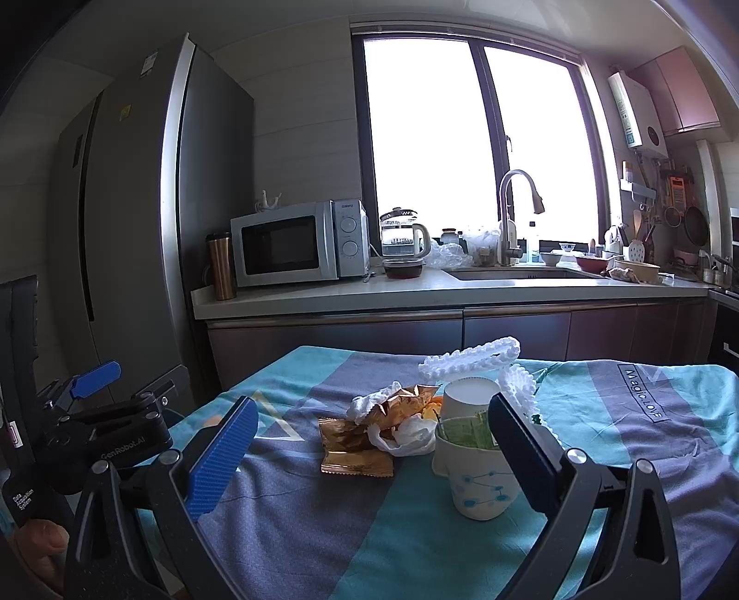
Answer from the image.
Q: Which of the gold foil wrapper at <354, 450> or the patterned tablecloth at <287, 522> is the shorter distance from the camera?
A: patterned tablecloth
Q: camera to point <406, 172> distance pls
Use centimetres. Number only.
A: 123.4
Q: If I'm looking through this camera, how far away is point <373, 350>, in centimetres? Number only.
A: 72.4
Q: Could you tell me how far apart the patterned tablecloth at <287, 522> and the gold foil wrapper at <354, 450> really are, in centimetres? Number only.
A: 9.9
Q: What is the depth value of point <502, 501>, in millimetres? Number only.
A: 168
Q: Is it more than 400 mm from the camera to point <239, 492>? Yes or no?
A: No
